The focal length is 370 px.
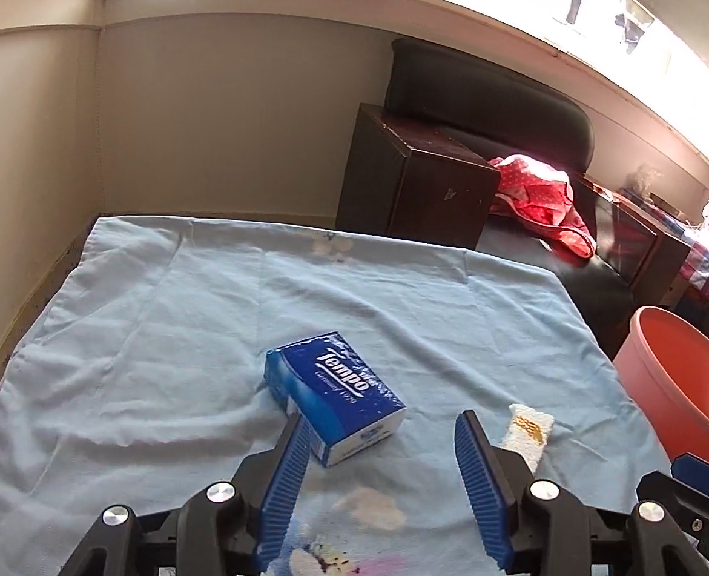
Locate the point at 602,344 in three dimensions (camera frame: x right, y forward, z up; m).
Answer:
(0.722, 0.908, -0.151)

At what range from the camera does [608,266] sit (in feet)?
3.01

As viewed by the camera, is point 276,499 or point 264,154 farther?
point 264,154

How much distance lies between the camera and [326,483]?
0.18 meters

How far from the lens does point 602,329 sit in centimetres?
84.6

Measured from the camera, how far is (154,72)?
96.2 cm

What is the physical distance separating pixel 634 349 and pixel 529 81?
1.18m

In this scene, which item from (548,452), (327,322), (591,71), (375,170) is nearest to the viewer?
(548,452)

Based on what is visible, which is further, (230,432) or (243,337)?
(243,337)

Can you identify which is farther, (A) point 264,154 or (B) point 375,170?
(A) point 264,154

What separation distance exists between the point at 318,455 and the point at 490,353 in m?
0.18

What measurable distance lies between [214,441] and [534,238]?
3.003ft

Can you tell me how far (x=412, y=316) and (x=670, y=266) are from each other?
3.173ft

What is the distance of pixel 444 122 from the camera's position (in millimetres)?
1052

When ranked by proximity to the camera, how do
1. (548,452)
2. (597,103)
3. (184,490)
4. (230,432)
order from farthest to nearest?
(597,103)
(548,452)
(230,432)
(184,490)

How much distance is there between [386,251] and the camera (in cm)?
38.1

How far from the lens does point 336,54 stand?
105.1 centimetres

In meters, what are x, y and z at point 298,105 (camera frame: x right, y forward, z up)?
(-0.195, 1.145, 0.618)

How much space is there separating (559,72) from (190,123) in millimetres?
1363

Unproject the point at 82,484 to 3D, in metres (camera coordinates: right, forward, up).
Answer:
(-0.150, 0.140, -0.098)

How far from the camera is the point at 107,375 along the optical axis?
0.669ft

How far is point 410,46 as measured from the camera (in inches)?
39.25

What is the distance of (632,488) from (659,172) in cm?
209.7
